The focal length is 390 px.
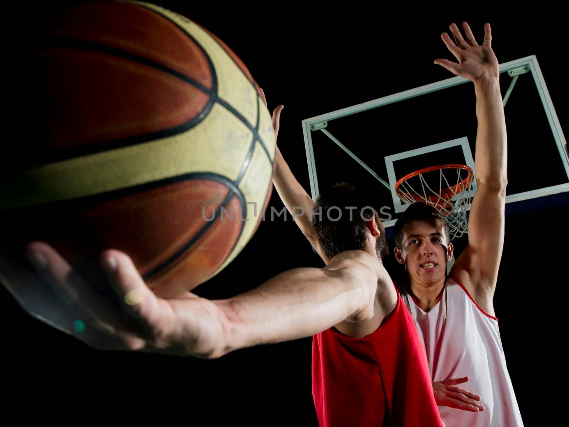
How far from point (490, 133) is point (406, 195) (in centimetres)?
123

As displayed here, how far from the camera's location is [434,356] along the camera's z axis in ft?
5.87

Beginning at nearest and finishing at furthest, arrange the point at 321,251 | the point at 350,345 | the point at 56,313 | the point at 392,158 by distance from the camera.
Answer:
the point at 56,313 < the point at 350,345 < the point at 321,251 < the point at 392,158

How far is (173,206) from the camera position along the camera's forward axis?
1.96ft

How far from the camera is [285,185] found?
6.53ft

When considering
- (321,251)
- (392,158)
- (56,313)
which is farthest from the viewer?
(392,158)

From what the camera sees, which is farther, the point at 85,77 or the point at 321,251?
the point at 321,251

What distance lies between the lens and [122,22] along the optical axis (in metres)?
0.65

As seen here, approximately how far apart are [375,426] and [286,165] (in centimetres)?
132

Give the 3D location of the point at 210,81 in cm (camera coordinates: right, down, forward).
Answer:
(-13, -22, 66)

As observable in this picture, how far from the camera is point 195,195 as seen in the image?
0.61 m

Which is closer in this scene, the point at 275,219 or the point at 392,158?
the point at 392,158

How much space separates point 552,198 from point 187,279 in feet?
7.99

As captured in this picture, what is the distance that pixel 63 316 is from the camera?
521mm

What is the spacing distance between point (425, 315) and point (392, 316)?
88 centimetres

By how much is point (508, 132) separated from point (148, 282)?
427 cm

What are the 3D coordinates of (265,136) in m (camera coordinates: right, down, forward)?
(-0.04, -0.15, 0.74)

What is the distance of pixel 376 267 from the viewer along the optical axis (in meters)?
1.08

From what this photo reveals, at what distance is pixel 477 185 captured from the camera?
72.2 inches

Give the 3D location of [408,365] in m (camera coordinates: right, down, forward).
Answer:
(0.37, 0.46, 1.15)

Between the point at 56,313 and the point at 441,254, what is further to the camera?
the point at 441,254

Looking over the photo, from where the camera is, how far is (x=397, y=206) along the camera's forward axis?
2.88 m

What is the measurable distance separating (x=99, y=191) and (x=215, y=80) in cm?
27
